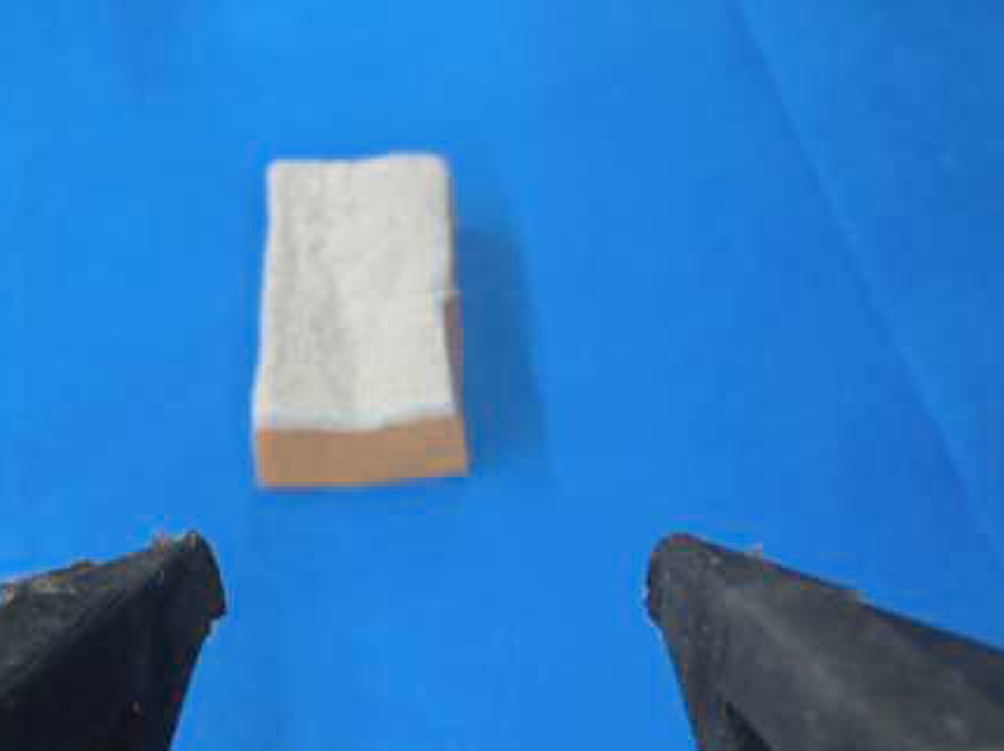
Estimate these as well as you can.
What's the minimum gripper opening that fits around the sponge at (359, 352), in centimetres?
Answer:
The sponge at (359, 352): about 5.5 cm.
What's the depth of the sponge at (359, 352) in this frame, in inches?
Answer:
The sponge at (359, 352) sits about 16.7 in away.
